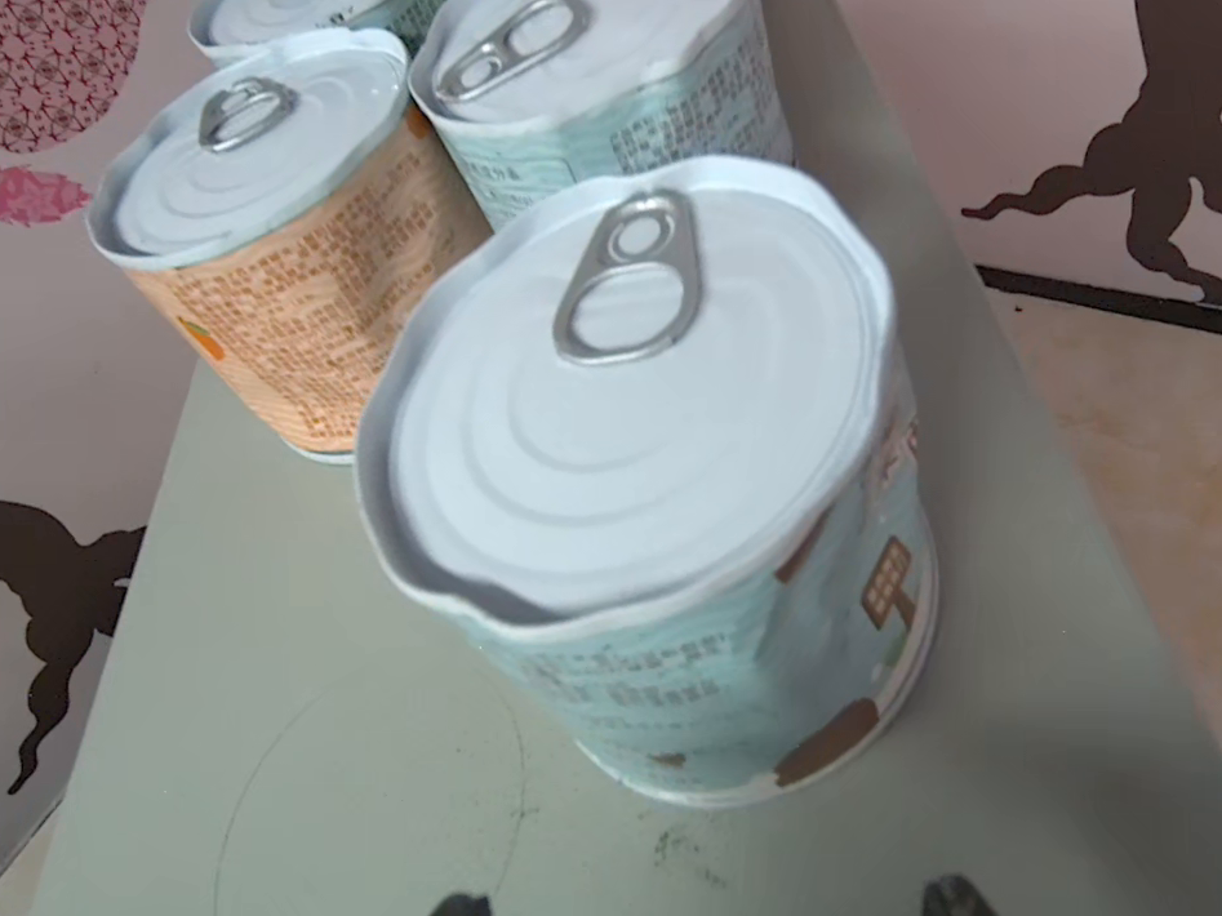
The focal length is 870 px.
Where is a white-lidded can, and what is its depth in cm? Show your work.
Location: (595, 56)
Opposite edges: (419, 101), (763, 22)
Apparent size = √((763 - 419)² + (101 - 22)²) = 353 px
Actual size ≈ 7.0 cm
Distance from the camera = focal length × actual size / apparent size = 870 × 7.0 / 353 = 17.3 cm
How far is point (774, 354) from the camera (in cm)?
10.7
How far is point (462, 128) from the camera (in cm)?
16.2
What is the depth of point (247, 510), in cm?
21.1
